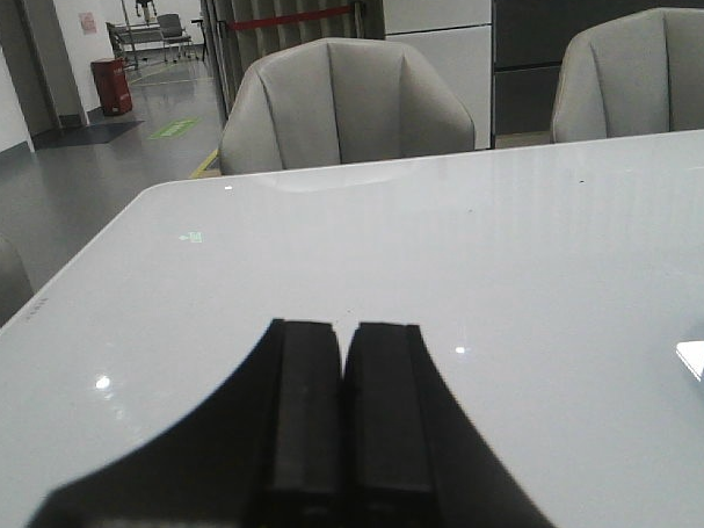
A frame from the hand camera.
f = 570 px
Operator: Give me the range from the camera to pixel (37, 335).
Robot: 51.8 cm
Operator: So how far away from us is pixel (680, 370) in this picture?
Robot: 38.6 cm
Operator: what depth is pixel (670, 186) at
Robot: 67.5 cm
Operator: how far away is pixel (101, 361) from the camera in this shot
Robot: 46.8 cm
